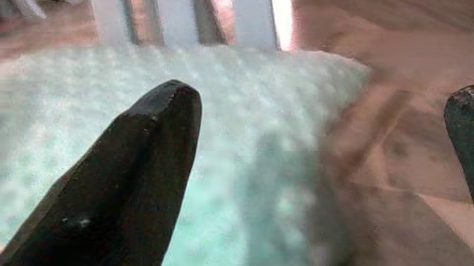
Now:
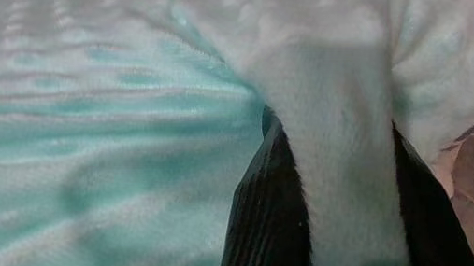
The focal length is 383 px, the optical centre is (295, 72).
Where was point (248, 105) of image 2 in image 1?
out of view
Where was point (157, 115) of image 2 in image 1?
out of view
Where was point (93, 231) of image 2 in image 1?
out of view
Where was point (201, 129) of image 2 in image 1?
out of view
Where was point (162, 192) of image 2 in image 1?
out of view
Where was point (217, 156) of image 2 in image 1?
out of view
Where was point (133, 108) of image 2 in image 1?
out of view
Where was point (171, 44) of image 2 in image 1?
out of view
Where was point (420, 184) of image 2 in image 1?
on the gripper
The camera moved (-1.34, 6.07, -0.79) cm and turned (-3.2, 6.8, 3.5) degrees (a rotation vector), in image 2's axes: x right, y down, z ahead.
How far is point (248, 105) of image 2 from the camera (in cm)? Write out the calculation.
Same point in image 1: out of view, so can't triangulate
Estimated depth: about 10.4 cm
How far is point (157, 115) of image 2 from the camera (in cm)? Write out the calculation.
Same point in image 1: out of view, so can't triangulate
Estimated depth: about 10.7 cm
